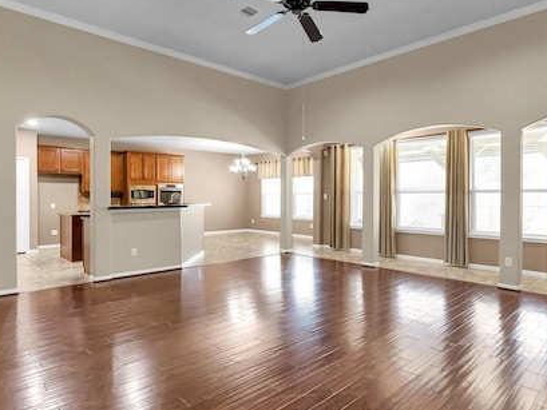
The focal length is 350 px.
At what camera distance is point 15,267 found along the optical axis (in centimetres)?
465

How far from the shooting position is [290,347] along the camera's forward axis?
3.00m

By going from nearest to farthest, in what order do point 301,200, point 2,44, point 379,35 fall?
point 2,44 < point 379,35 < point 301,200

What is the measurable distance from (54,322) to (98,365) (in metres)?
1.28

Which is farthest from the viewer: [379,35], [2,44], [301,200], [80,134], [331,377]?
[301,200]

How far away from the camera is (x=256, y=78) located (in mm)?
7242

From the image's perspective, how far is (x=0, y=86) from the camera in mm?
4452

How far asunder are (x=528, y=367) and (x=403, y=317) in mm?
1234

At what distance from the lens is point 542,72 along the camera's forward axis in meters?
4.44

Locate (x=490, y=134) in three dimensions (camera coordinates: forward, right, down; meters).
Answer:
(6.00, 3.76, -1.23)

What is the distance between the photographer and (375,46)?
5.70 m

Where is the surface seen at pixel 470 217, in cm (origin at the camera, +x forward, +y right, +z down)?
(628, 357, 22)

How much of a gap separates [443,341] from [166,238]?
4.54 m

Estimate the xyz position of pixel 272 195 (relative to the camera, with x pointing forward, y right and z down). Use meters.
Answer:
(11.92, -0.03, -0.32)

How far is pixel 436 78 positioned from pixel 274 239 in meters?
6.40

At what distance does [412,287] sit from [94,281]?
4616 mm

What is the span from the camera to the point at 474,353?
286 cm

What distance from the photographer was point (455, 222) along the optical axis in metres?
6.30

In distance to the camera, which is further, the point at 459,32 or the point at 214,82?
the point at 214,82

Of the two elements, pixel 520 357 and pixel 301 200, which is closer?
pixel 520 357

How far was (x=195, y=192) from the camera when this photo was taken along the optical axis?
11.4m

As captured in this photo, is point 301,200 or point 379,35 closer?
point 379,35

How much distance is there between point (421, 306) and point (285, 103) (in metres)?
5.36
